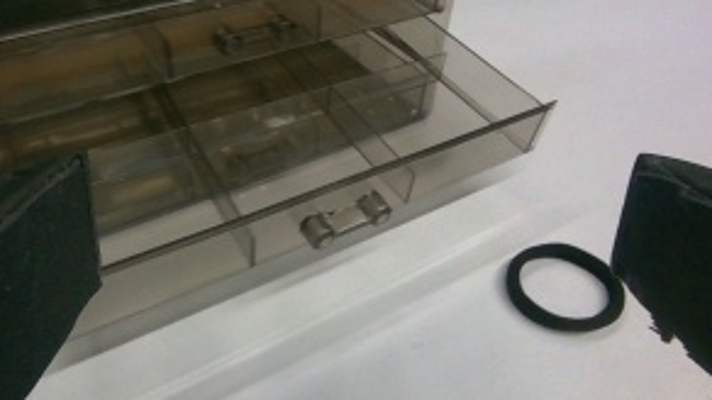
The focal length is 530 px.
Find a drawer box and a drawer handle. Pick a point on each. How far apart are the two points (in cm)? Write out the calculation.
Drawer box: at (327, 125), depth ≈ 27.3 cm
Drawer handle: at (335, 223), depth ≈ 19.7 cm
Difference across the image ≈ 4.0 cm
Depth difference = 27.3 − 19.7 = 7.6 cm
Distance = √(difference across the image² + depth difference²) = √(4.0² + 7.6²) = 8.6 cm
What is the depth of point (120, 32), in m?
0.197
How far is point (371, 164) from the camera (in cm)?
29.2
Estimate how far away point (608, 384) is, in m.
0.200
